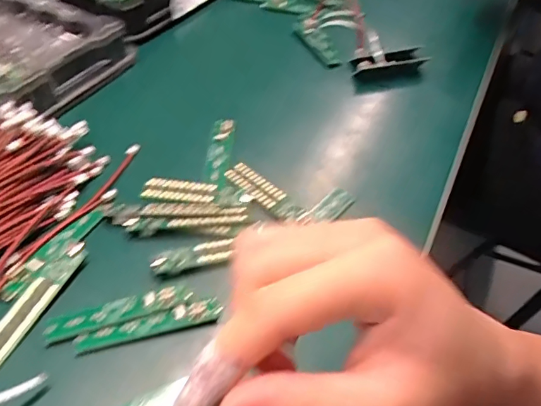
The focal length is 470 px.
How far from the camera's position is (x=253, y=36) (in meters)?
0.56

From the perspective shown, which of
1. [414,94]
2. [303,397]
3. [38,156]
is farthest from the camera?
[414,94]

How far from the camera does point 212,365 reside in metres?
0.14

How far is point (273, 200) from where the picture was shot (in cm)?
35.6

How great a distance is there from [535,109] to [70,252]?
57.0 cm

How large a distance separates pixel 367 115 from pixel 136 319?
0.921ft

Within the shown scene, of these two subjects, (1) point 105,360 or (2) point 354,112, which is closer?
(1) point 105,360

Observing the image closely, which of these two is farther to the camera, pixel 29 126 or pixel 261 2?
pixel 261 2

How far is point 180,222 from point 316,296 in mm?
210

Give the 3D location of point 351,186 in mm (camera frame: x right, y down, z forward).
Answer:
(73, -15, 427)

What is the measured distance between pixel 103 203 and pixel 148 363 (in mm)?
125

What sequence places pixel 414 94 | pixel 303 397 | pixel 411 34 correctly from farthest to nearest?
pixel 411 34, pixel 414 94, pixel 303 397

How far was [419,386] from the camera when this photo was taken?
13.9 centimetres

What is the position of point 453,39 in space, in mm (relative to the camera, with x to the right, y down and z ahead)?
(214, -191, 553)

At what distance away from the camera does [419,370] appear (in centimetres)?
13.9

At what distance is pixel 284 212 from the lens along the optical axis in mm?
349

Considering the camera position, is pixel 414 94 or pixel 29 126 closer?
pixel 29 126

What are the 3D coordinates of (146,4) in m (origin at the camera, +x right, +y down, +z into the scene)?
(-0.132, -0.212, 0.499)

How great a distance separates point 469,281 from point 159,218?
87.1cm

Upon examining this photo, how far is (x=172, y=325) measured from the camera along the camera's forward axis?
282 millimetres

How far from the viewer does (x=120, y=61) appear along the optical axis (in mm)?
457

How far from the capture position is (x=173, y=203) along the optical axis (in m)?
0.35

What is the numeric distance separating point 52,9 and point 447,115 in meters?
0.41
